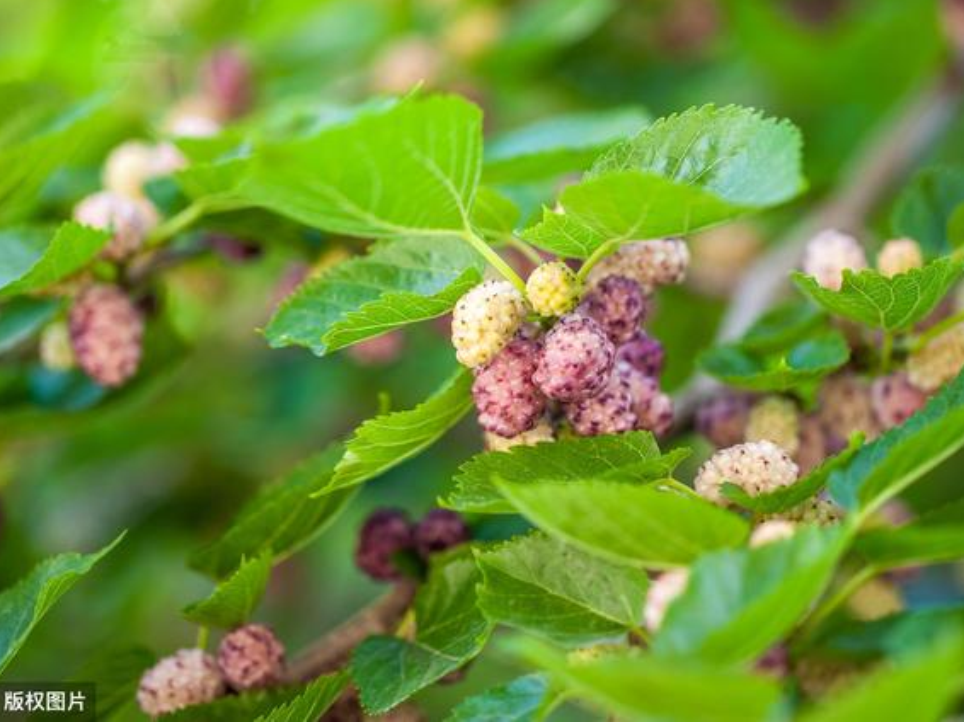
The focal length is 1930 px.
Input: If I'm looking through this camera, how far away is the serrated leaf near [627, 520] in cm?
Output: 29.8
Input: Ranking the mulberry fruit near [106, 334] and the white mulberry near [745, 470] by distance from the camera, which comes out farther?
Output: mulberry fruit
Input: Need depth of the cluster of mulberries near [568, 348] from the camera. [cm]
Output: 32.6
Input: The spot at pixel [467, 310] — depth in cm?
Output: 33.0
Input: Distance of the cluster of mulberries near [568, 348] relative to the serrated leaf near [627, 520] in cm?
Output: 4.0
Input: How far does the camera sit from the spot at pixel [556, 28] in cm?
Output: 55.1
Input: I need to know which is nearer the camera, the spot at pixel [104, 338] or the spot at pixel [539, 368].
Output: spot at pixel [539, 368]
